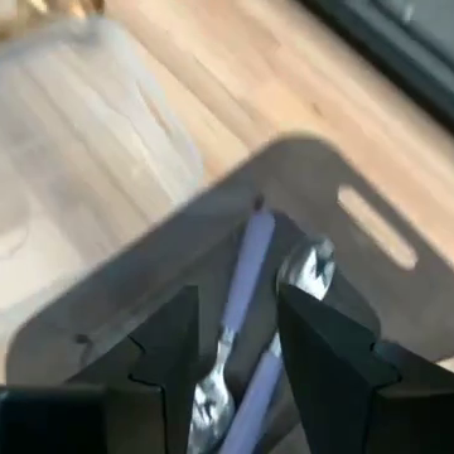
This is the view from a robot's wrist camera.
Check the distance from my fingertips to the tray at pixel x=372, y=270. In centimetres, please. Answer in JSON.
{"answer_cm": 17.8}

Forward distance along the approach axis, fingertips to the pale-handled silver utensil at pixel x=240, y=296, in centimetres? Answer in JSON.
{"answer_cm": 13.5}

